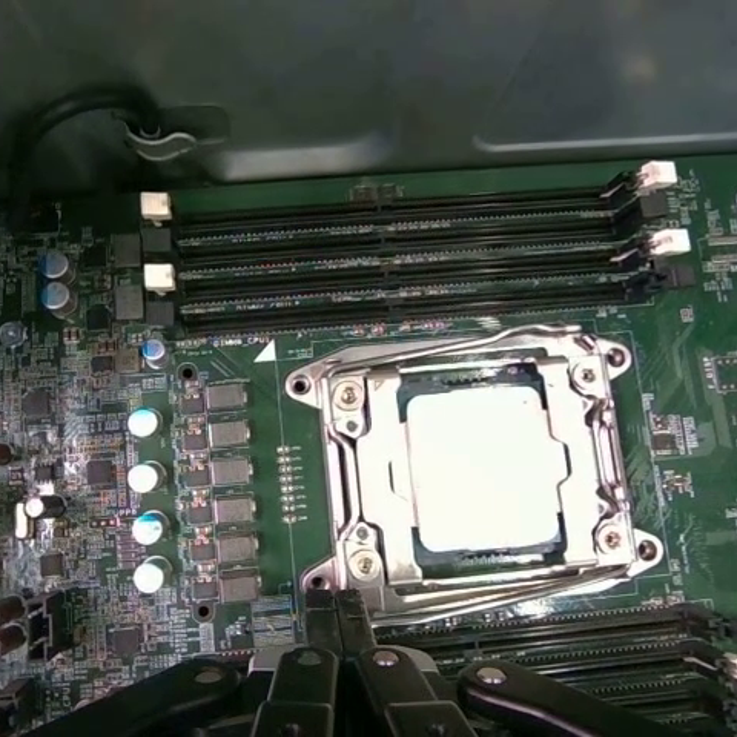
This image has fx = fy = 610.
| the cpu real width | 1.8 inches. |
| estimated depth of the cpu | 6.6 inches. |
